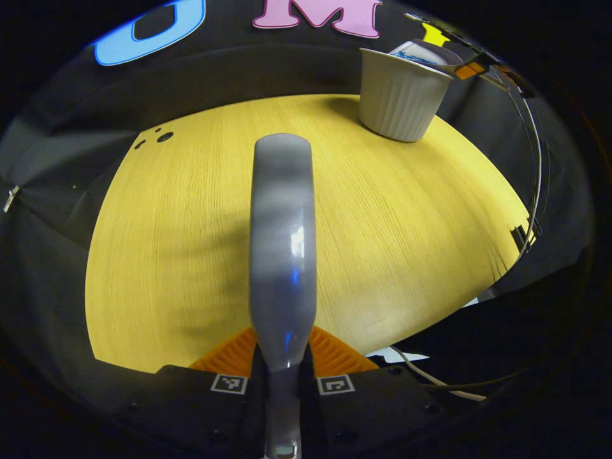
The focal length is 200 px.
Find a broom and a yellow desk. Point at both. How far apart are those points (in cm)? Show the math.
Broom: pixel (283, 243), depth ≈ 11.0 cm
Yellow desk: pixel (387, 243), depth ≈ 27.7 cm
Offset in the image plane ≈ 15.4 cm
Depth offset = 27.7 - 11.0 = 16.7 cm
Distance = √(offset in the image plane² + depth offset²) = √(15.4² + 16.7²) = 22.7 cm
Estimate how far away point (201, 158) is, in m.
0.402
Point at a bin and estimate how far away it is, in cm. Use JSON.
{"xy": [398, 95], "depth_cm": 28.4}
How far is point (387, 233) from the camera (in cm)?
28.5
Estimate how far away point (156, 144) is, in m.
0.470
